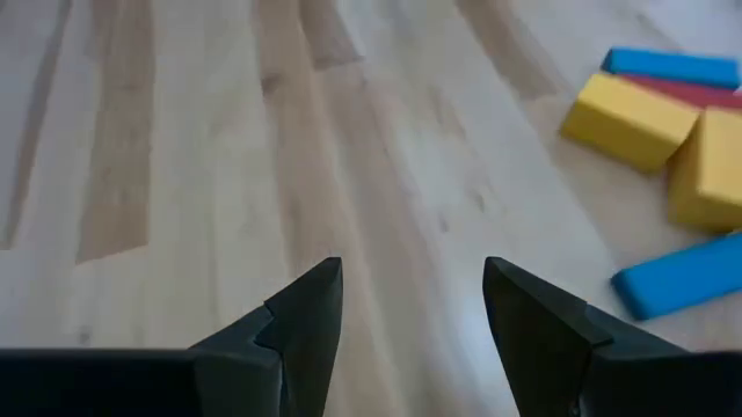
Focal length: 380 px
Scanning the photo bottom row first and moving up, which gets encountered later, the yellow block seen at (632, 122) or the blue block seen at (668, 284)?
the yellow block

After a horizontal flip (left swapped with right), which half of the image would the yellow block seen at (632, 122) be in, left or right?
left

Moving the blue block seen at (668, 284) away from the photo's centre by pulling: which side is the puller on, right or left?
right

